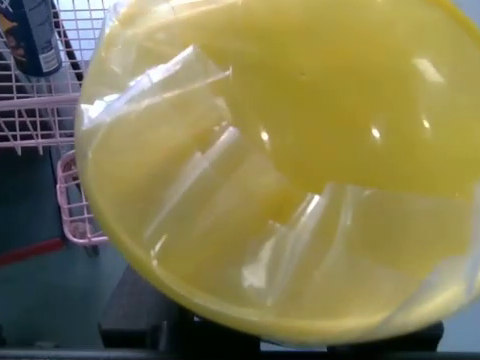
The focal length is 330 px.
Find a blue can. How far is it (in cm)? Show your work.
Position in the image: (23, 15)
Endpoints: (6, 40), (54, 31)
Size in the image = √((54 − 6)² + (40 − 31)²) = 49 px
Actual size ≈ 6.3 cm
Depth = focal length × actual size / size in the image = 330 × 6.3 / 49 = 42.4 cm
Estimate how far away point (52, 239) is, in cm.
88.5
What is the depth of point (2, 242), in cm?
86.2
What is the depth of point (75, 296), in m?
0.941
